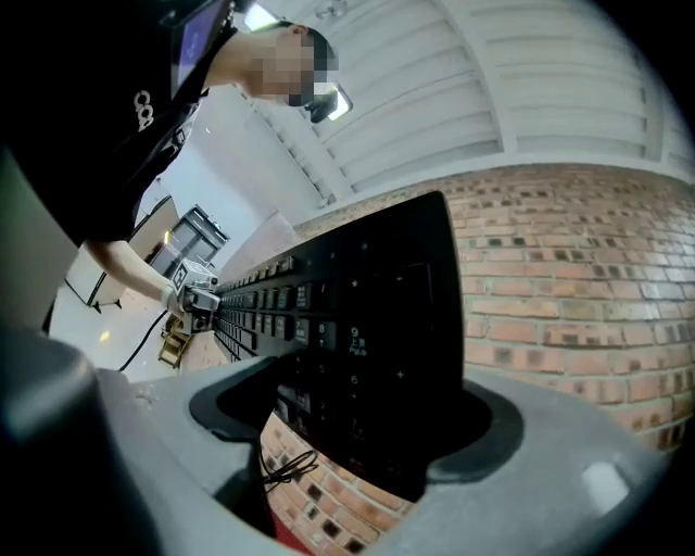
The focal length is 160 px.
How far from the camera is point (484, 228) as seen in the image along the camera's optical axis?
0.474 meters

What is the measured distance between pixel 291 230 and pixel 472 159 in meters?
1.973

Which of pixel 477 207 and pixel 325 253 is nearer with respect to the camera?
pixel 325 253

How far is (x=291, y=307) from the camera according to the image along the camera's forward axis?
11.5 centimetres

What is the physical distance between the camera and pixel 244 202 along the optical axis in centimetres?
370.4

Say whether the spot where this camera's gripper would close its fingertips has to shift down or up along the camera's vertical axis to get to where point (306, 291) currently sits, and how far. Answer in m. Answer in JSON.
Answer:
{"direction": "up", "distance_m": 0.044}

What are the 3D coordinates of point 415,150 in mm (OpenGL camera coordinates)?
(578, 1114, -1146)

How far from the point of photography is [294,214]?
76.91 inches

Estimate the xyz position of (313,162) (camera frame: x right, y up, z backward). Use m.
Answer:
(-0.395, 1.310, -1.591)

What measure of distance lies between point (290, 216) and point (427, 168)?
166.4 cm

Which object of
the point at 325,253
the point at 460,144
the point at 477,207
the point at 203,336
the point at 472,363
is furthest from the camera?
the point at 203,336

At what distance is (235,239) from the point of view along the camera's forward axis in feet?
15.259

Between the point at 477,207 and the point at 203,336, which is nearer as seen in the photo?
the point at 477,207

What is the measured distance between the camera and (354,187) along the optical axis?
1.699 metres

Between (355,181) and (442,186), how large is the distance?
3.582 feet

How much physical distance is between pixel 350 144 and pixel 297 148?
25.94 inches

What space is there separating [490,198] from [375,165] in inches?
47.74

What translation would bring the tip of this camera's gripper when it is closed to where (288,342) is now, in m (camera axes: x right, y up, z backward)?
(-0.037, 0.007, -0.004)

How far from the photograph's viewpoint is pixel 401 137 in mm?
1105

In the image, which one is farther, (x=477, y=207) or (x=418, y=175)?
(x=418, y=175)

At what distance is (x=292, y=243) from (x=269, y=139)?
1.273 metres

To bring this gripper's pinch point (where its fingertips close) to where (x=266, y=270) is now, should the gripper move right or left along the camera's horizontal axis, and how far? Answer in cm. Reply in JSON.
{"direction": "left", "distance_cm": 6.7}

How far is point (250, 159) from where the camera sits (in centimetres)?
151.8

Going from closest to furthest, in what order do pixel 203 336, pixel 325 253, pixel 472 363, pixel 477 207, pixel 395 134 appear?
pixel 325 253, pixel 472 363, pixel 477 207, pixel 395 134, pixel 203 336

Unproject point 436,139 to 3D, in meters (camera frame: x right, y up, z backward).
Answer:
(0.711, 1.136, -0.999)

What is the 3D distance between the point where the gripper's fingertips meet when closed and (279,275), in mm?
78

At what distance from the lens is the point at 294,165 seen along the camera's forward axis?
1.701 m
